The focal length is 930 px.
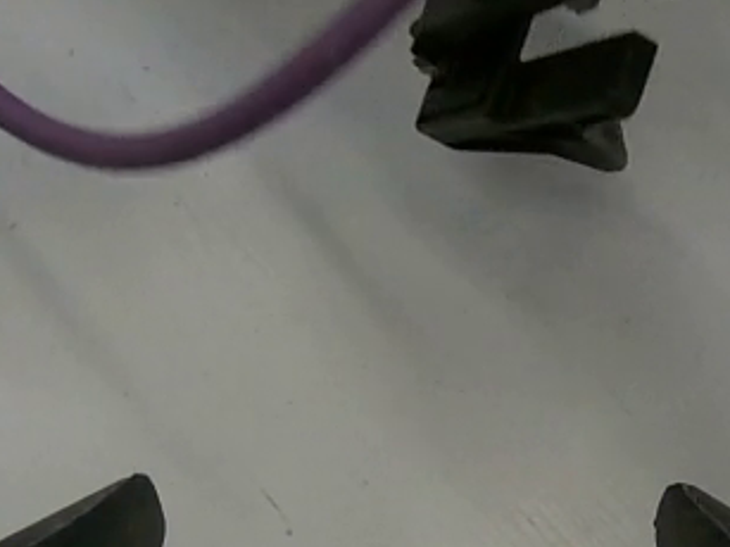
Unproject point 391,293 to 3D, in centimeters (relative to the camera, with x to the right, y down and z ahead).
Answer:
(1.1, 0.9, 38.9)

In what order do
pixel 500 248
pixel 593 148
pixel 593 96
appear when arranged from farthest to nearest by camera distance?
pixel 500 248 > pixel 593 148 > pixel 593 96

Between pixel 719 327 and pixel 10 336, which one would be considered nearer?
pixel 719 327

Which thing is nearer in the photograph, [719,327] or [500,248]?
[719,327]

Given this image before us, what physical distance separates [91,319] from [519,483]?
0.624 ft

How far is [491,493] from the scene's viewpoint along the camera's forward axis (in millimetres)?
349

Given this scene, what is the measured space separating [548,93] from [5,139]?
0.883 ft

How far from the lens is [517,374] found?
0.37 m

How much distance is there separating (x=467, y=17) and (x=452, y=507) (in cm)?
17.5

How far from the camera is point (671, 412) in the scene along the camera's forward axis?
13.91 inches

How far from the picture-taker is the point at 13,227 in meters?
0.42

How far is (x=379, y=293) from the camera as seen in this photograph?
38.9 centimetres

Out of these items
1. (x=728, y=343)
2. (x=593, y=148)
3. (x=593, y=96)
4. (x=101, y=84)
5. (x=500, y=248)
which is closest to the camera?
(x=593, y=96)

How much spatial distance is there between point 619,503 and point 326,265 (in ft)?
0.51

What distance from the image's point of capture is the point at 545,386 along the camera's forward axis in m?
0.36

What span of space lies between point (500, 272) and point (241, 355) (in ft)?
0.37

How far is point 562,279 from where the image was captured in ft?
1.25

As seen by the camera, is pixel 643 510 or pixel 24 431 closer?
pixel 643 510

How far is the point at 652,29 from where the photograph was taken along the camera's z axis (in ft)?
1.40

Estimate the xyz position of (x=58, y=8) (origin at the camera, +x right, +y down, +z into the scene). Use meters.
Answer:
(-0.142, -0.122, 0.469)

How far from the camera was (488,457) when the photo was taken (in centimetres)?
35.5

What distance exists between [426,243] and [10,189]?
0.611 ft

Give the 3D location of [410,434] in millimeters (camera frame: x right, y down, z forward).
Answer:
(18, 63, 363)
